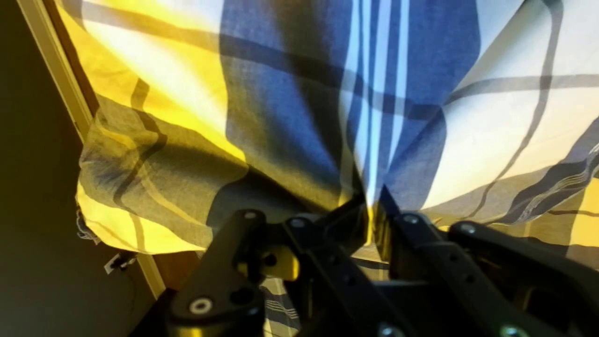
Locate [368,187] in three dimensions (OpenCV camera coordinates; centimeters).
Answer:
(3.0, 0.8, 15.1)

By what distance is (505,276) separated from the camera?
108 millimetres

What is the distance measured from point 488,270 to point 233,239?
0.084 metres

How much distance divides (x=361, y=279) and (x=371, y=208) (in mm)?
62

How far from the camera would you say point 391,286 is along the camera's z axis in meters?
0.086

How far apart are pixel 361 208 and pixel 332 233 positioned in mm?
23

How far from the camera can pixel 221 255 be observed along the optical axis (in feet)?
0.343

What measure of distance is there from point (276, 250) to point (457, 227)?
64mm

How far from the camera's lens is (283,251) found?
10.7cm

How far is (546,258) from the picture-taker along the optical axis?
0.103 meters

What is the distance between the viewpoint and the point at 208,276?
0.314 feet

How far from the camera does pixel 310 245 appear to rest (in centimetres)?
11.1

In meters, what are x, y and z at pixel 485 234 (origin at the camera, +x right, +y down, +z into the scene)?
(0.062, 0.022, 0.116)

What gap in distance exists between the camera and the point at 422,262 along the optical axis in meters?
0.101

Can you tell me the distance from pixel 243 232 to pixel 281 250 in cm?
1.6

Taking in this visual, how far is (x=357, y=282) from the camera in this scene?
8.7 centimetres

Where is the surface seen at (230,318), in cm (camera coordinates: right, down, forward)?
(-1.8, 3.7, 8.5)
